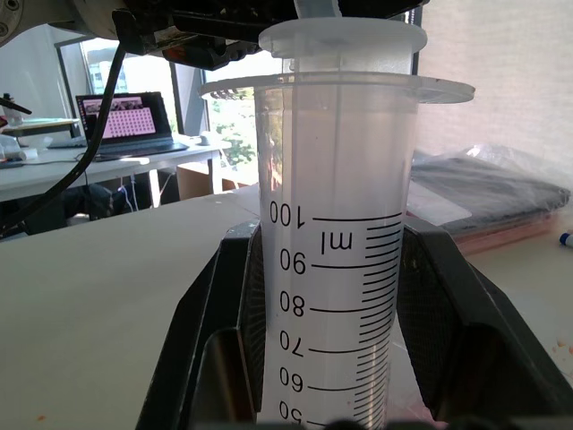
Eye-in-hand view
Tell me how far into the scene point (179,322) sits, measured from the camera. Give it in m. 0.063 m
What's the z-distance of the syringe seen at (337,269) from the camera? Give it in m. 0.075 m
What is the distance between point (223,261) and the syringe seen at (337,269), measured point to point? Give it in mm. 24 mm
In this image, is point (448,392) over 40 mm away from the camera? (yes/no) Yes
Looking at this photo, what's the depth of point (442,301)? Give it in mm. 63 mm
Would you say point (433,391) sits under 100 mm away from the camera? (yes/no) Yes
